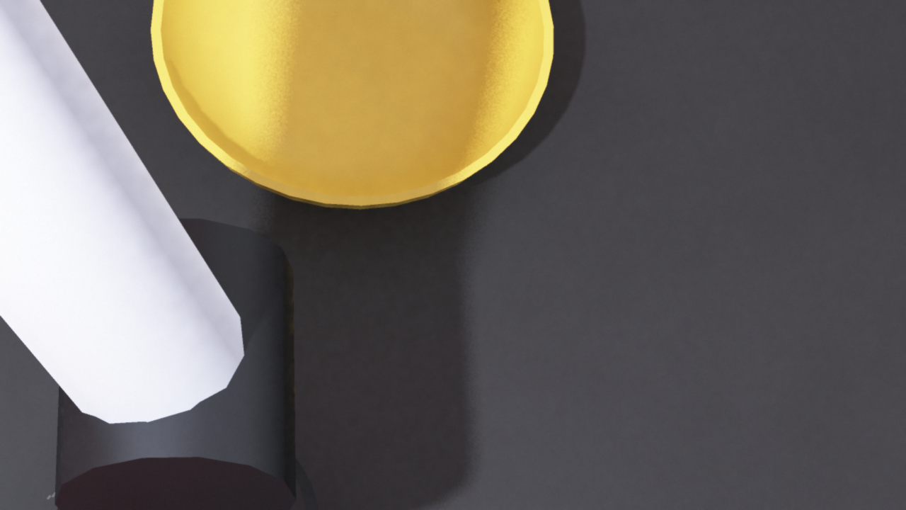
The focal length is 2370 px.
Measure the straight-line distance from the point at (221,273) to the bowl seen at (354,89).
Approximately 21.4 cm.

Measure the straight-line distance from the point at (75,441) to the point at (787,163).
Approximately 30.5 cm.

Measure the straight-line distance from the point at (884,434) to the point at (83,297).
Approximately 32.4 cm.

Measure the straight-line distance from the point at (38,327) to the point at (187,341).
Approximately 4.0 cm.

